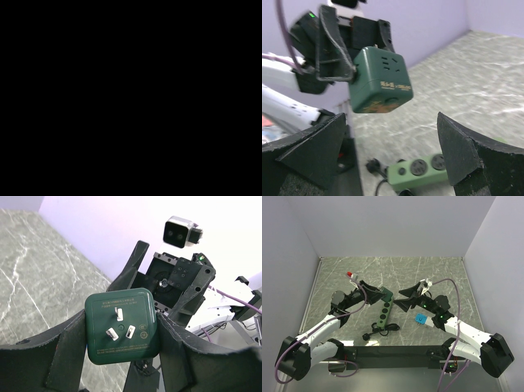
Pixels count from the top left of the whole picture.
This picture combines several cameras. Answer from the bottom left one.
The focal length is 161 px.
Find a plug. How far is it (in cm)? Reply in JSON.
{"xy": [120, 331], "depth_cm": 12.2}
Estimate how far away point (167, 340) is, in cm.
10.7
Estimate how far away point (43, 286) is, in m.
0.480
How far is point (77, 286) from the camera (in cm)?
59.1
